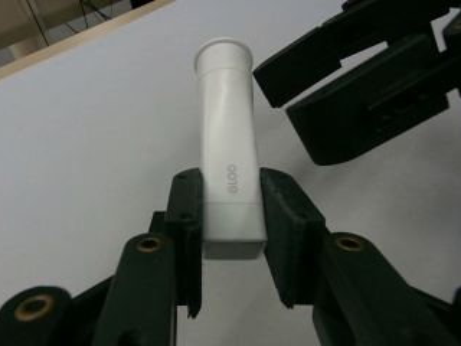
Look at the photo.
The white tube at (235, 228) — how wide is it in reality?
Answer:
0.6 inches.
